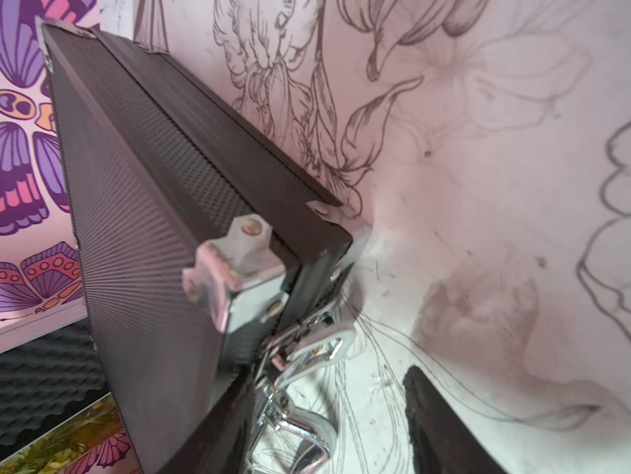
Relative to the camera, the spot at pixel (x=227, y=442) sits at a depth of 0.07 m.
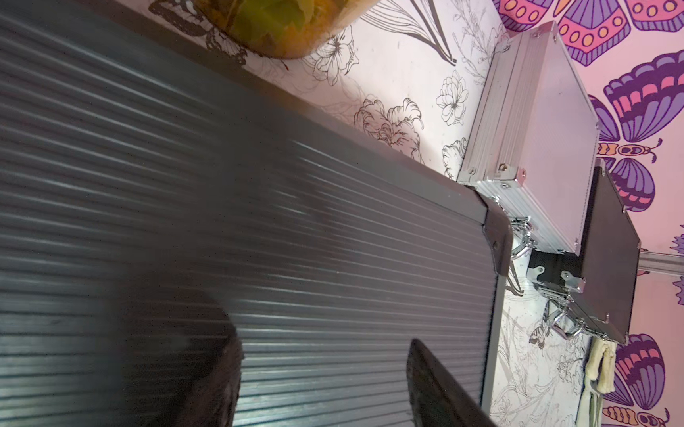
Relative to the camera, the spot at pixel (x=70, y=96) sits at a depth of 0.07 m.
